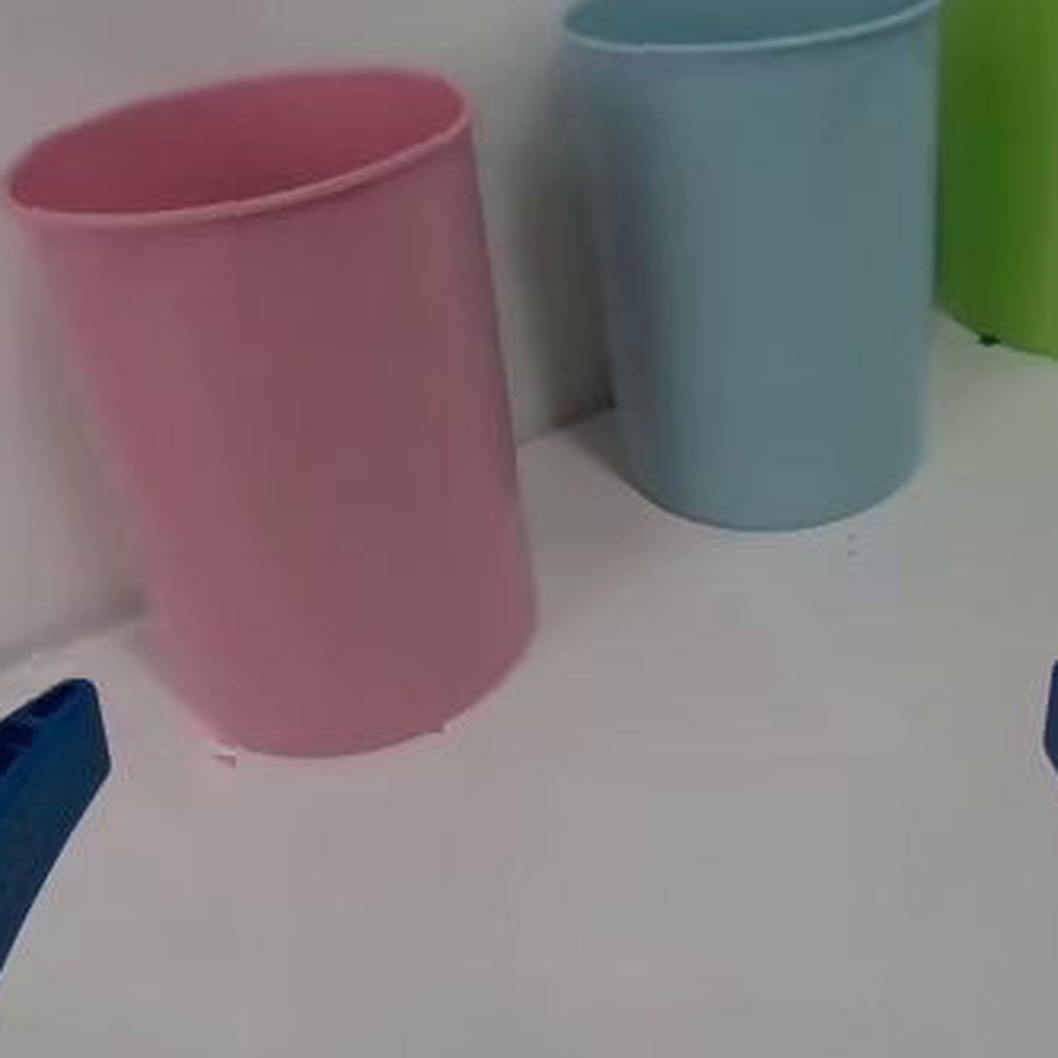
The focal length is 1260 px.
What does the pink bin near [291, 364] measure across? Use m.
Approx. 0.140 meters.
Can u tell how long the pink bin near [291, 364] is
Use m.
Approx. 0.265 meters.
